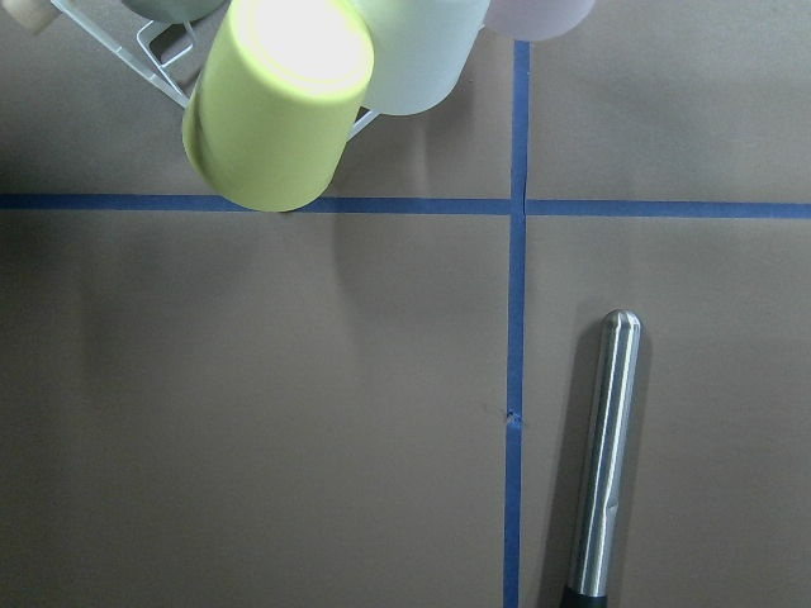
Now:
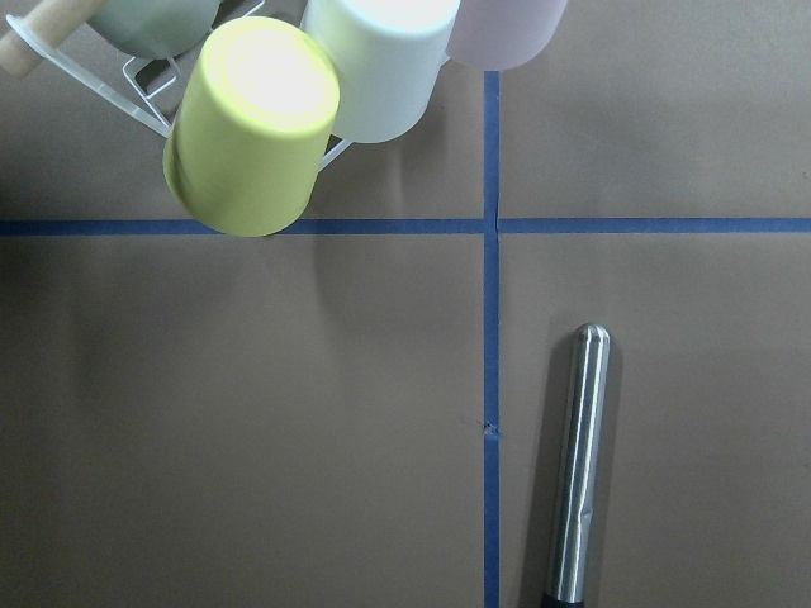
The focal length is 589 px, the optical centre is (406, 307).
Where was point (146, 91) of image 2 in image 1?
[160, 60]
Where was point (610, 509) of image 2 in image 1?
[634, 502]
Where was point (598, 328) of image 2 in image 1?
[629, 315]
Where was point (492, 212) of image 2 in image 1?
[519, 192]
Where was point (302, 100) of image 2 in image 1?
[335, 63]
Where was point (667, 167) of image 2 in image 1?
[702, 149]
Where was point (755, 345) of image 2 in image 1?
[789, 335]
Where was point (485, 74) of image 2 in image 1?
[516, 46]
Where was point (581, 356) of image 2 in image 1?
[609, 343]
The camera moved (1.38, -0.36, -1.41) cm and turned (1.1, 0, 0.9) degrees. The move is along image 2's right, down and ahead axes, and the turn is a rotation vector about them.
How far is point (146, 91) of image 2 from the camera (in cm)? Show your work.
Match in image 1: (160, 60)
Lens distortion: small
With the camera's turn undone = (160, 60) rotated by (-1.1, 0, -0.9) degrees = (158, 77)
Shift in y = 77 - 91 = -14 px
Pixels from centre = 77 - 307 = -230 px
Depth = (focal length * move down - pixels from centre * move ahead) / shift = (589 * (-0.36) - (-230) * (-1.41)) / (-14) = (-212.04 - 324.3) / (-14) = -536.34 / (-14) = 38.3 cm
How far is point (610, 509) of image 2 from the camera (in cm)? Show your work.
Match in image 1: (634, 502)
Lens distortion: small
With the camera's turn undone = (634, 502) rotated by (-1.1, 0, -0.9) degrees = (639, 511)
Shift in x = 639 - 610 = 29 px
Pixels from centre = 639 - 406 = 233 px
Depth = (focal length * move right - pixels from centre * move ahead) / shift = (589 * 1.38 - 233 * (-1.41)) / 29 = (812.82 - (-328.53)) / 29 = 1141.35 / 29 = 39.4 cm
